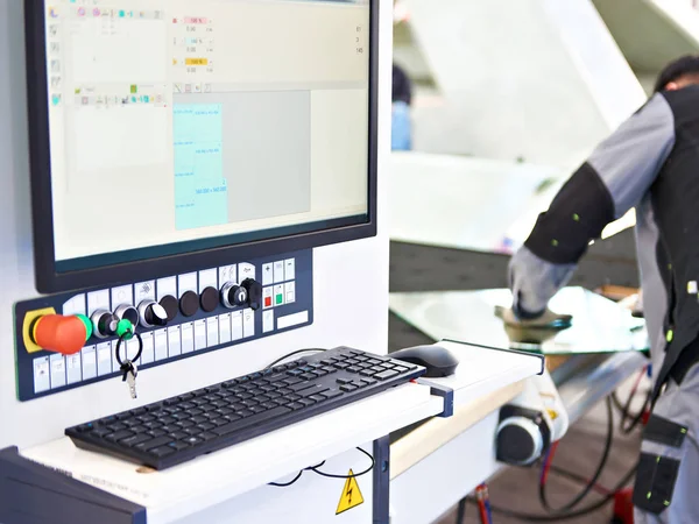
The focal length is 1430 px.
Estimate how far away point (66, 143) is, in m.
1.520
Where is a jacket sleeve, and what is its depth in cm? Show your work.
Position in the image: (591, 205)
Endpoints: (514, 307), (668, 105)
Size in the image = √((668 − 514)² + (307 − 105)²) = 254 px
Physical size ≈ 46.1 cm
Depth = focal length × physical size ÷ size in the image = 1430 × 46.1 ÷ 254 = 259.5 cm
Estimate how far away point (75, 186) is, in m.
1.533
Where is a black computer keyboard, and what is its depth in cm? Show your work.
Position in the image: (240, 406)
Endpoints: (79, 445), (422, 368)
Size in the image = √((422 − 79)² + (445 − 368)²) = 352 px
Physical size ≈ 39.9 cm
Depth = focal length × physical size ÷ size in the image = 1430 × 39.9 ÷ 352 = 162.1 cm
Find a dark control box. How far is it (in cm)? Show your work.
Position in the image: (162, 320)
Endpoints: (18, 355), (311, 283)
Size in the image = √((311 − 18)² + (355 − 283)²) = 302 px
Physical size ≈ 36.6 cm
Depth = focal length × physical size ÷ size in the image = 1430 × 36.6 ÷ 302 = 173.3 cm
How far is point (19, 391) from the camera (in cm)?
158.5
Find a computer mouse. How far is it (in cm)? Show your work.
Position in the image: (429, 360)
Endpoints: (390, 353), (458, 365)
Size in the image = √((458 − 390)² + (365 − 353)²) = 69 px
Physical size ≈ 8.8 cm
Depth = focal length × physical size ÷ size in the image = 1430 × 8.8 ÷ 69 = 182.4 cm
